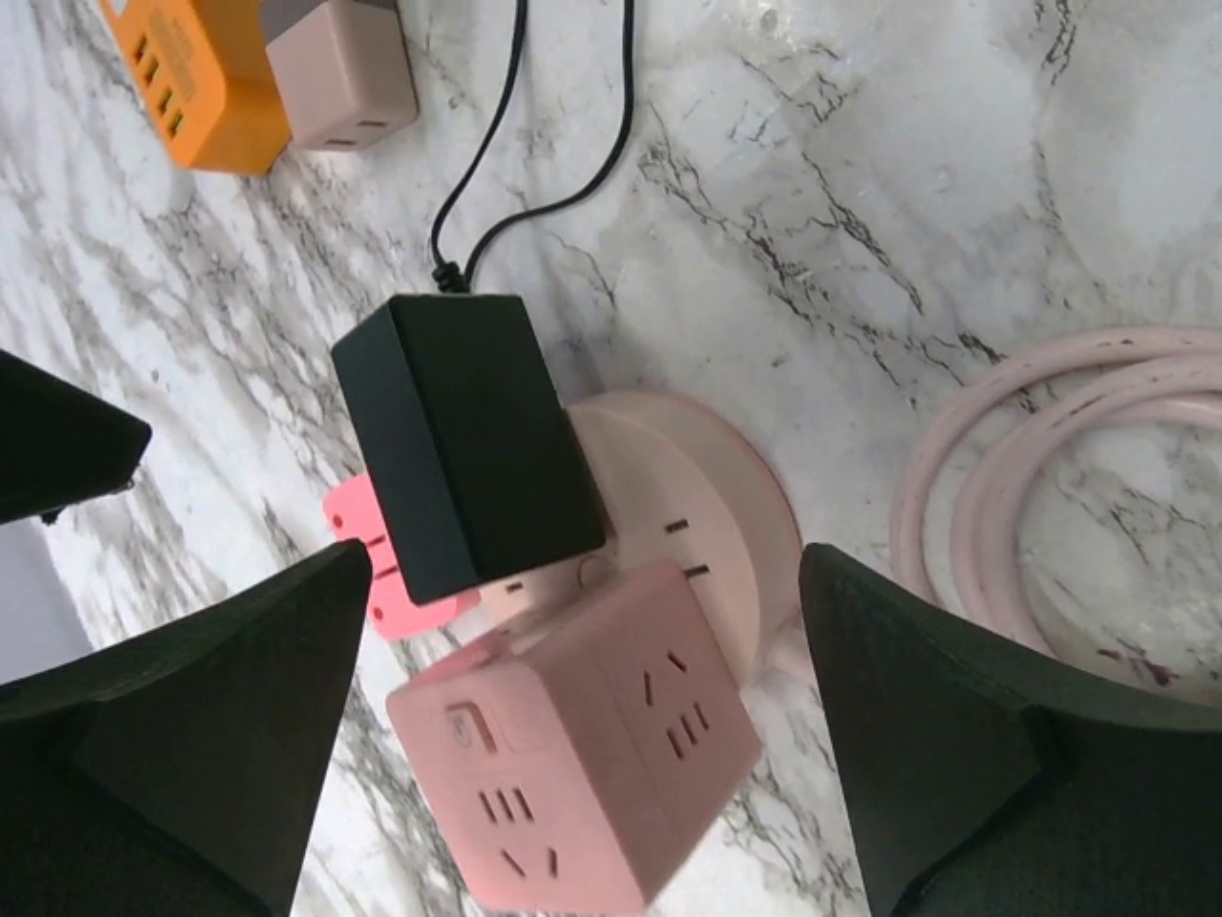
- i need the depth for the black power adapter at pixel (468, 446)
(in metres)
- Approximately 0.18 metres.
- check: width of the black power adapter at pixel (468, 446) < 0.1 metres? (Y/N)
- Y.
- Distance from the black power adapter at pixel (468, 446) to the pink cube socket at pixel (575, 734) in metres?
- Approximately 0.07 metres.
